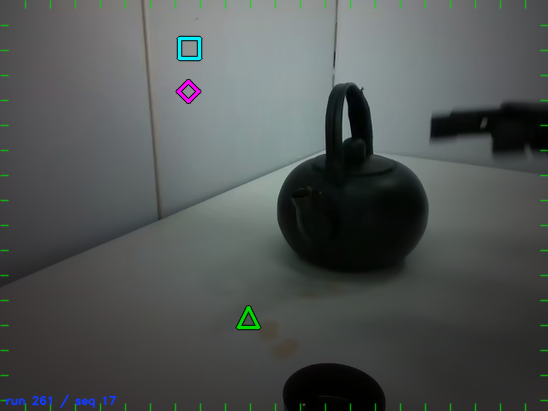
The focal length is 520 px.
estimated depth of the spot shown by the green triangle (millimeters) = 386
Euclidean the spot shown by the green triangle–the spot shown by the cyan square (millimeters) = 319
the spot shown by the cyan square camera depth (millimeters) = 566
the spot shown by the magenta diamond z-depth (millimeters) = 578
